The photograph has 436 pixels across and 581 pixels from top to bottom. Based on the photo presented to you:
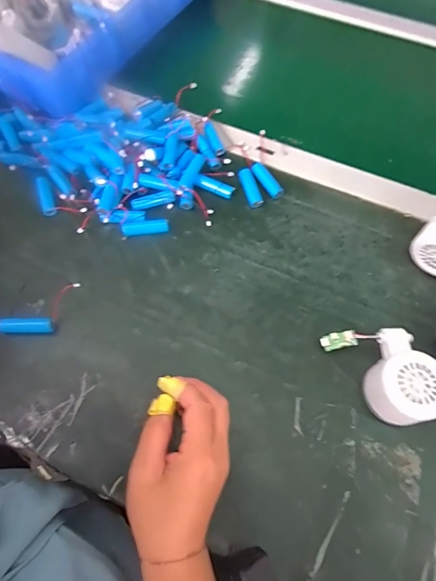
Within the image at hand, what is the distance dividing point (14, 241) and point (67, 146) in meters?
0.140

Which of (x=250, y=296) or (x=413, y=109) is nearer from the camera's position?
(x=250, y=296)

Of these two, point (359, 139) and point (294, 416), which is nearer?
point (294, 416)

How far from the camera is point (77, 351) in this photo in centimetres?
38.0

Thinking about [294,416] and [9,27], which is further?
[9,27]

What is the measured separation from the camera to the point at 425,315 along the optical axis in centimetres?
39.8

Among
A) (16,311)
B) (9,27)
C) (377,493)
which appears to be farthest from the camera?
(9,27)

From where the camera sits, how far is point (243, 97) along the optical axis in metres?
0.751

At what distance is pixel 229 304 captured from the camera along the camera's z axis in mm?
403

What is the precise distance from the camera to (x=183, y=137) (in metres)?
0.473

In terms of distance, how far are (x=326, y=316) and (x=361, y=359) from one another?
0.055 meters

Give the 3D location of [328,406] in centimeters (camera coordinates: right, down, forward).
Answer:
(10.5, 11.1, 36.0)

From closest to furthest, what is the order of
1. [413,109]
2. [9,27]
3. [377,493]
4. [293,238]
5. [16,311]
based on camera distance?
[377,493] → [16,311] → [293,238] → [9,27] → [413,109]

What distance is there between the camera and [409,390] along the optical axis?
31.8 centimetres

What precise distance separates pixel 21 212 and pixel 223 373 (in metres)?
0.299

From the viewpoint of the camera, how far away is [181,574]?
0.856 feet

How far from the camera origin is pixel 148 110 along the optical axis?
1.555 feet

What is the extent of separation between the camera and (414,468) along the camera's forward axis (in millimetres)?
339

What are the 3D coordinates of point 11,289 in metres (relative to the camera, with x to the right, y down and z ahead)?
(-0.223, -0.001, 0.407)

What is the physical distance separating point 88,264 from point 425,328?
0.369 meters

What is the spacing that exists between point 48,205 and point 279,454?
370 mm

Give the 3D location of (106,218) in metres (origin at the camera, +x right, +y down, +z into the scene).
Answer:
(-0.126, -0.081, 0.426)

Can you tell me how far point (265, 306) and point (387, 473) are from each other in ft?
0.621
